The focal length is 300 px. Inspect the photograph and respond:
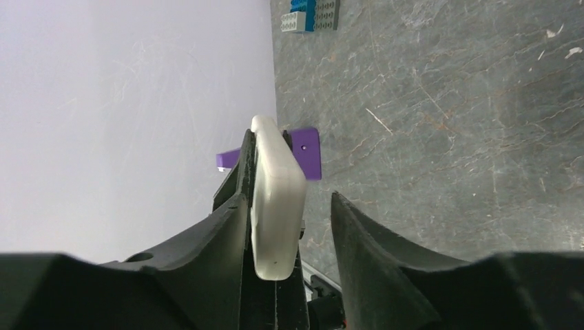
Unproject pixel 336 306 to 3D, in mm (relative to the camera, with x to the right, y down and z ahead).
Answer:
(87, 266, 559)

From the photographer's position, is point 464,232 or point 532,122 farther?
point 464,232

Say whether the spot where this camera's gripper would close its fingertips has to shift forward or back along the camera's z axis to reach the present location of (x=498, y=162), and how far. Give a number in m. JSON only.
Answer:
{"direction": "forward", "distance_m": 0.154}

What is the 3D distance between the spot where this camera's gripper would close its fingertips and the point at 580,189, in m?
0.265

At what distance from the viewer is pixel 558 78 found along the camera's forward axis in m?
0.255

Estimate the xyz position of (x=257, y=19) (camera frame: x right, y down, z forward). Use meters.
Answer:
(-0.089, -0.388, 0.787)

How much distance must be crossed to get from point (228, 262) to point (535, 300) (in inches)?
3.50

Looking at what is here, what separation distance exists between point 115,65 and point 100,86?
2.22 inches

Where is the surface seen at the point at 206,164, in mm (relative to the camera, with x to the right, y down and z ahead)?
(-212, -2, 753)

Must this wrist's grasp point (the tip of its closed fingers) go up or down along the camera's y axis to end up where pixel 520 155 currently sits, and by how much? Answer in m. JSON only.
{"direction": "up", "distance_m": 0.027}

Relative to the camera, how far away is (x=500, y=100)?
0.297m

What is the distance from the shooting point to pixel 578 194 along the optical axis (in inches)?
9.83

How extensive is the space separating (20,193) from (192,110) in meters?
0.384

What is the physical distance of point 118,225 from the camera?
0.673 metres

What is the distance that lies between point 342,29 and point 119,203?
0.599 m

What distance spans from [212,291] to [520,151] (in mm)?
321

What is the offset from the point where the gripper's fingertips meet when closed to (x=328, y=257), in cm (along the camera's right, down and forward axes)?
(7.9, 17.3, 46.5)

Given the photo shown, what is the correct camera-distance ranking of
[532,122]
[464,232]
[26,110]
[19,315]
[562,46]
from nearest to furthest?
[19,315]
[562,46]
[532,122]
[464,232]
[26,110]

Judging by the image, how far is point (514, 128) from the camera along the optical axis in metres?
0.288

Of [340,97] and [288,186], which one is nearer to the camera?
[288,186]

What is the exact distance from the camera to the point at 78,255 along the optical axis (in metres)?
0.642

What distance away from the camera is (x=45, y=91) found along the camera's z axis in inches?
23.66

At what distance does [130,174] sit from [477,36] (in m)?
0.692

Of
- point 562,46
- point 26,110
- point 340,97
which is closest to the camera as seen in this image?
point 562,46

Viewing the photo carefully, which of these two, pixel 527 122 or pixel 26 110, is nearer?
pixel 527 122

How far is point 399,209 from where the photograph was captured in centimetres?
42.9

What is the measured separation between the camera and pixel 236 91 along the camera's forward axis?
77.5 centimetres
